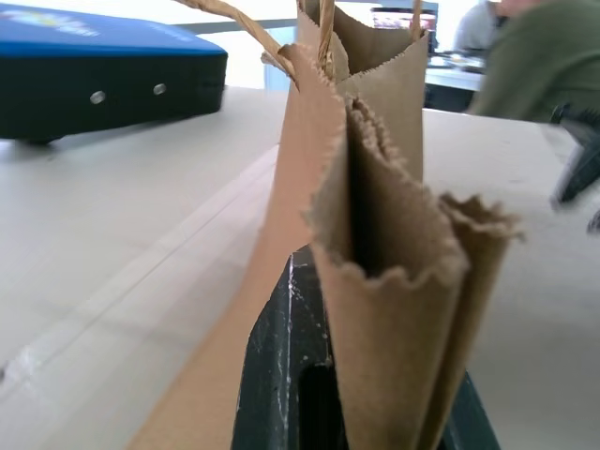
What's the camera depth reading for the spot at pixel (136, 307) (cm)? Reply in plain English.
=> Roughly 23.6cm from the viewpoint.
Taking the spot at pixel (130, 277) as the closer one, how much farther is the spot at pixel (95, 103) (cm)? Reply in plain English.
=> The spot at pixel (95, 103) is farther by 19.8cm.
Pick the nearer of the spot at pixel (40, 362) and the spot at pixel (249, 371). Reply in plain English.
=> Should be the spot at pixel (249, 371).
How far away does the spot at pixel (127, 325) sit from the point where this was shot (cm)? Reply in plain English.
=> About 22.2cm from the camera.
